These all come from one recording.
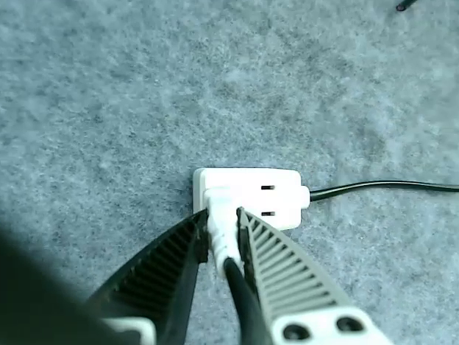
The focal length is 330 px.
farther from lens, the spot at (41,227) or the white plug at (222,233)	spot at (41,227)
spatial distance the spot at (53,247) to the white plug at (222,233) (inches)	4
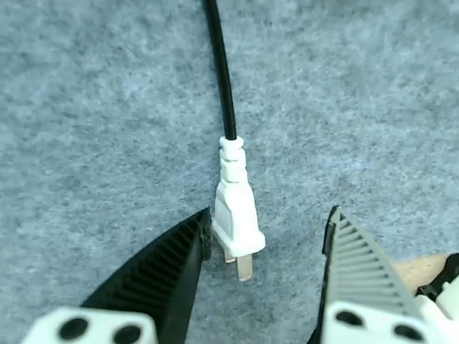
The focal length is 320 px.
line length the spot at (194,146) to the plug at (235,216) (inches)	1
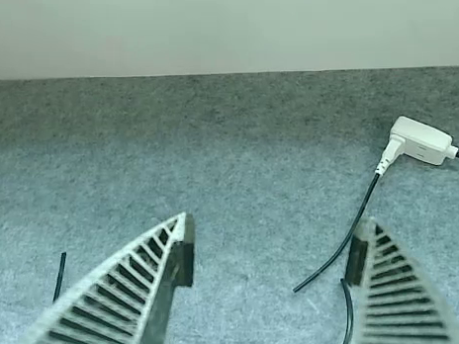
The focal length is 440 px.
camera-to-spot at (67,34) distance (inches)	20
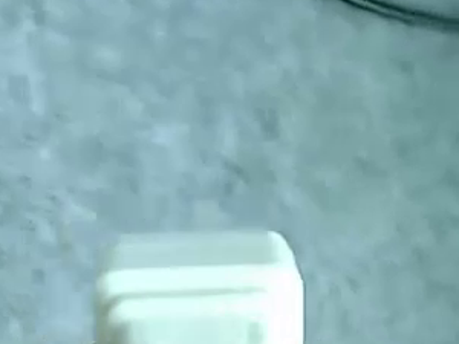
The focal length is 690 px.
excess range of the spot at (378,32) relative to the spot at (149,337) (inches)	4
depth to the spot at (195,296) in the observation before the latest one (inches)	15
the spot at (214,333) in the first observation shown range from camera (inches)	7
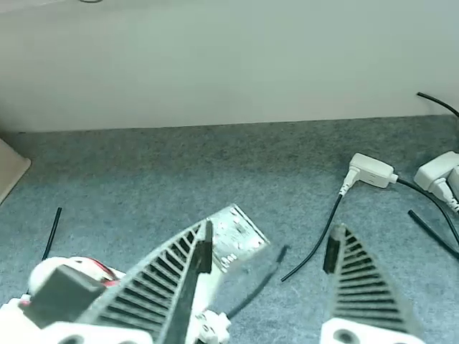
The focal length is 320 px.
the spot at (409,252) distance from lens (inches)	14
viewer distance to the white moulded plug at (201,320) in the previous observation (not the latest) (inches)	4
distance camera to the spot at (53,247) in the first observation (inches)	7
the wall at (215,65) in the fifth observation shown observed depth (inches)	18
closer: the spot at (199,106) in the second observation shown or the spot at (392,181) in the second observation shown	spot at (199,106) in the second observation shown
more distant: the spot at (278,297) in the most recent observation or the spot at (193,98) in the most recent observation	spot at (193,98) in the most recent observation
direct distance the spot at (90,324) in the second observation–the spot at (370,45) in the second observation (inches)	4
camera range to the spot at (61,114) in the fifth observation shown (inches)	23
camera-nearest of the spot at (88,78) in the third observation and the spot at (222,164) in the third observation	spot at (222,164) in the third observation
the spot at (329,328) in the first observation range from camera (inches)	3
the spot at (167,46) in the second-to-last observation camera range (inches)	7
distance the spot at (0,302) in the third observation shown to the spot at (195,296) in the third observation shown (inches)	8
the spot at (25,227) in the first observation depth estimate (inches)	6
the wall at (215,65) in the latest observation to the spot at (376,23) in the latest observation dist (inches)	8
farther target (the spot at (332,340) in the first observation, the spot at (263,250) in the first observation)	spot at (263,250) in the first observation
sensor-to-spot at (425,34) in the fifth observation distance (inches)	14
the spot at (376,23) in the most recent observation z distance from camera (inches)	14
